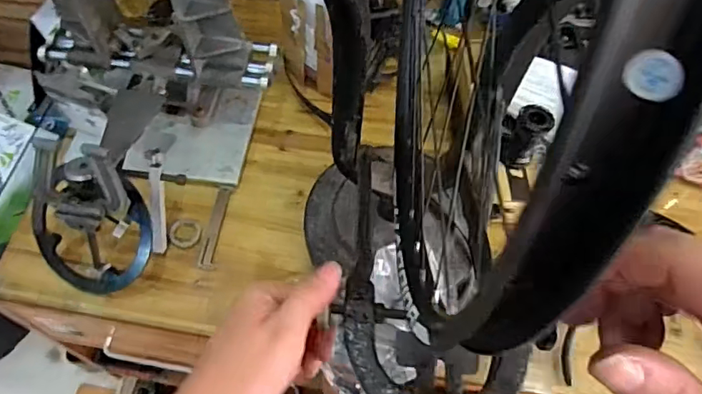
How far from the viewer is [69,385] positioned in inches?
56.09

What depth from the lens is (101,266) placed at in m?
0.715

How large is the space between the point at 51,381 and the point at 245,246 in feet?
3.487

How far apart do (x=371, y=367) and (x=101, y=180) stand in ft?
1.427

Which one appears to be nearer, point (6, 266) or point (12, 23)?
point (6, 266)

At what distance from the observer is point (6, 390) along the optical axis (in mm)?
1440

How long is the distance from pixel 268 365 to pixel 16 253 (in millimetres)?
614

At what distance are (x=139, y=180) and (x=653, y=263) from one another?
2.015ft

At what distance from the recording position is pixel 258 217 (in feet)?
2.594

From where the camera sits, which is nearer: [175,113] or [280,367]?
[280,367]

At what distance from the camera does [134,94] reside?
30.19 inches

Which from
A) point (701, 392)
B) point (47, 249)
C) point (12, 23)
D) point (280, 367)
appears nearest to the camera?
point (701, 392)

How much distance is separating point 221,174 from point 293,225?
0.467 ft

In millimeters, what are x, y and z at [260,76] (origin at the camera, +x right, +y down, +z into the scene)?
(-138, -183, 777)

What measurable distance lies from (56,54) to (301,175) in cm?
43.9

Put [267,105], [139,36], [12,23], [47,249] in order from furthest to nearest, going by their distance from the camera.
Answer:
[12,23], [267,105], [139,36], [47,249]

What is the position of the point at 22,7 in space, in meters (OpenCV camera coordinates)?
(-1.094, -0.631, 1.645)

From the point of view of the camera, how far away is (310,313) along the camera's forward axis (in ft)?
1.079

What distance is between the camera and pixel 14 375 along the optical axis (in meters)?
1.430

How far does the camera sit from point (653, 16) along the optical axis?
3.148 ft

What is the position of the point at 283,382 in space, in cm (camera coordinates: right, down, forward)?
(-4.2, 11.4, 32.1)

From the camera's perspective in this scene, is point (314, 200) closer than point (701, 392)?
No

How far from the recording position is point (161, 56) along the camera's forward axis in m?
0.791
